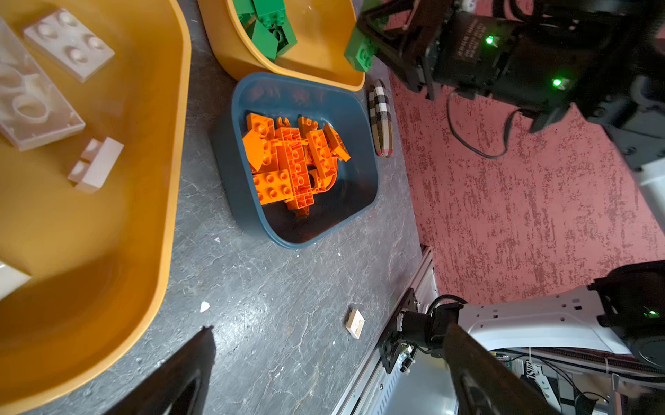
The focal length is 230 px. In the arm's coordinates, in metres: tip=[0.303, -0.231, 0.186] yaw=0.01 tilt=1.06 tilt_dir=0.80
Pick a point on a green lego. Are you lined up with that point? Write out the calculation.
Green lego: pixel (264, 40)
Spot straight below the gripper: (174, 295)
Gap right in the picture ≈ 0.047 m
Gap up in the picture ≈ 0.254 m
Picture right, in the arm's axes = (cos(yaw), sin(yaw)) = (cos(0.01), sin(0.01)) = (1.000, 0.010)
Picture up, in the arm's axes = (-sin(yaw), cos(yaw)) = (-0.010, 1.000)
Move = gap right × picture right + gap up × picture up = 0.047 × (1.000, 0.010) + 0.254 × (-0.010, 1.000) = (0.044, 0.254) m
Goal = tip + move = (0.303, -0.231) + (0.044, 0.254) = (0.347, 0.023) m
Length of the move = √(0.044² + 0.254²) = 0.258 m
Lined up (within 0.02 m)? 0.258 ≥ 0.02, so no
